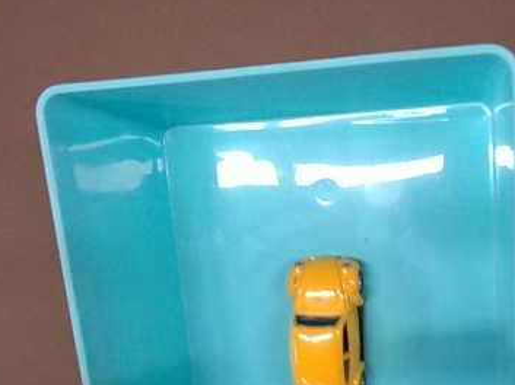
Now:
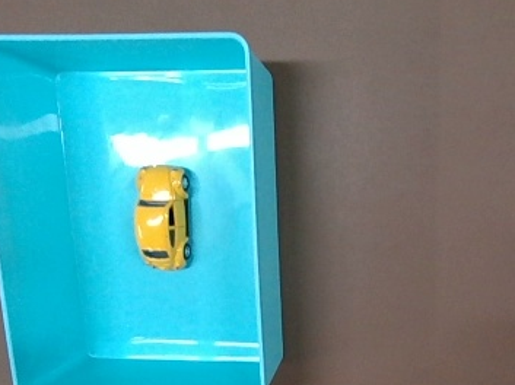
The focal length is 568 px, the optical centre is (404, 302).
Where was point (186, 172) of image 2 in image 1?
[360, 267]
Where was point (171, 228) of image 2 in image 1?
[346, 356]
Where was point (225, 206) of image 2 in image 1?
[419, 312]
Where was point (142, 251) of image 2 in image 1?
out of view
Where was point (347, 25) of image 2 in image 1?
out of view
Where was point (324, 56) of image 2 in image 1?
out of view
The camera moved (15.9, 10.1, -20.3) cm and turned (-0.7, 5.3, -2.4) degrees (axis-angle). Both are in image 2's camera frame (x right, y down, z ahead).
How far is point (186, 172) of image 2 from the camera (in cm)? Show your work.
Match in image 1: (360, 267)
Lens distortion: small
Corrected for the turn = (360, 267) rotated by (0.7, -5.3, 2.4) degrees = (308, 257)
Parallax in x = 308 - 186 = 122 px
Pixels from centre = 308 - 404 = -96 px
Depth = (focal length * move right - pixels from centre * move ahead) / parallax = (568 * 15.9 - (-96) * (-20.3)) / 122 = (9031.2 - 1948.8) / 122 = 7082.4 / 122 = 58.1 cm
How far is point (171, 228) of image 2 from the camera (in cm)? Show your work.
Match in image 1: (346, 356)
Lens distortion: small
Corrected for the turn = (346, 356) rotated by (0.7, -5.3, 2.4) degrees = (290, 346)
Parallax in x = 290 - 171 = 119 px
Pixels from centre = 290 - 404 = -114 px
Depth = (focal length * move right - pixels from centre * move ahead) / parallax = (568 * 15.9 - (-114) * (-20.3)) / 119 = (9031.2 - 2314.2) / 119 = 6717 / 119 = 56.4 cm
